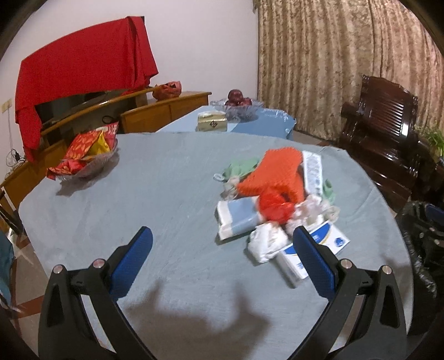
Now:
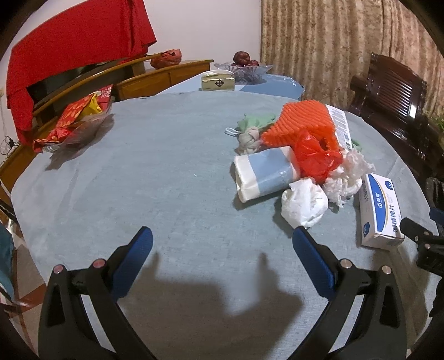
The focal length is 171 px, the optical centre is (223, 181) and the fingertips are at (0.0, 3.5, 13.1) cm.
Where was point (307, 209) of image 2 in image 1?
[265, 246]
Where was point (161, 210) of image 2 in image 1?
[159, 243]
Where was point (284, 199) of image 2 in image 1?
[251, 237]
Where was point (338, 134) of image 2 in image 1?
[309, 180]
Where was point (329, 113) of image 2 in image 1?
[303, 160]
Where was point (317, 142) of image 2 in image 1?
[277, 195]
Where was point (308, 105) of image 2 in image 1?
[285, 154]
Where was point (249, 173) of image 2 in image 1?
[227, 217]
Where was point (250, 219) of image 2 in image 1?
[227, 253]
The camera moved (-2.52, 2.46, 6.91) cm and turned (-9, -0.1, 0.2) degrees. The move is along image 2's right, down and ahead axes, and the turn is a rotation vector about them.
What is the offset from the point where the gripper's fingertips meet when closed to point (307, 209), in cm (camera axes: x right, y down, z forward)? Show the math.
Same point in image 1: (265, 246)
Lens distortion: too large to triangulate
Depth by eye ≈ 14.8 cm
Right of the camera ≈ 8.0 cm
Down from the camera ≈ 2.7 cm
From the fingertips = (right, down, depth) - fingertips = (8.0, 2.7, 14.8) - (0.0, 3.5, 13.1) = (8.0, -0.8, 1.7) cm
Between the fingers? no
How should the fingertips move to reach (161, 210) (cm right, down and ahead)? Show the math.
Same point in image 1: (159, 243)
Lens distortion: too large to triangulate
Depth by eye ≈ 19.8 cm
Right of the camera ≈ -7.6 cm
Down from the camera ≈ 3.6 cm
From the fingertips = (right, down, depth) - fingertips = (-7.6, 3.6, 19.8) - (0.0, 3.5, 13.1) = (-7.6, 0.1, 6.7) cm
Between the fingers? no
